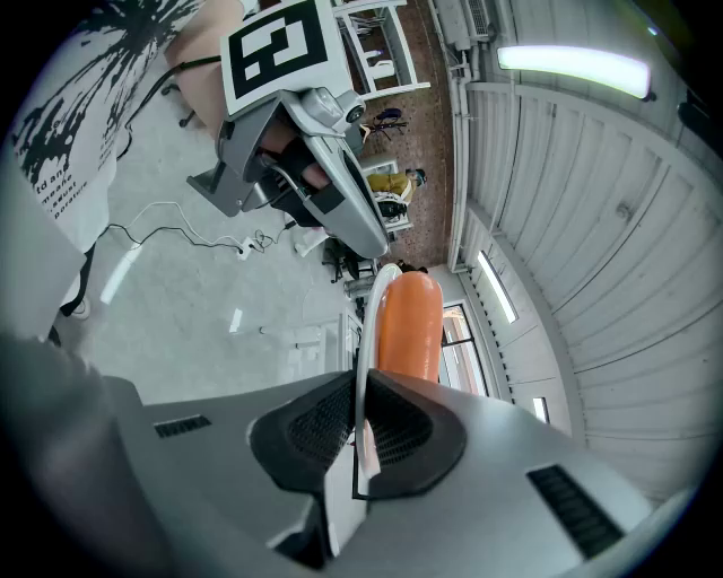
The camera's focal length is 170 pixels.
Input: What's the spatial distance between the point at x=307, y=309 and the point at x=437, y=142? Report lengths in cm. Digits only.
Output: 306.4
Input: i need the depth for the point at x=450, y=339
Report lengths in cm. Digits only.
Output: 369.2
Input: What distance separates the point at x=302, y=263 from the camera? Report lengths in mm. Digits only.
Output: 2142
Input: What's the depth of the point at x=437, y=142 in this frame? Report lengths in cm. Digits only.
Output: 200.4
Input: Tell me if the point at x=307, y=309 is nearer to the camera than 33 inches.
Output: no
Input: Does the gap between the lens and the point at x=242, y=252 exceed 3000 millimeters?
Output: no
